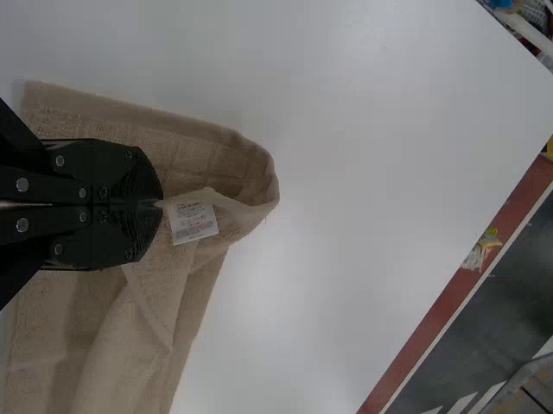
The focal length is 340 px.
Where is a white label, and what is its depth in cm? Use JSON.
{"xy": [193, 224], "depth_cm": 26.7}
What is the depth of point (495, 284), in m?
2.992
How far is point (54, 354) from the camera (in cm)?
27.8
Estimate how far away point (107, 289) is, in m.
0.272
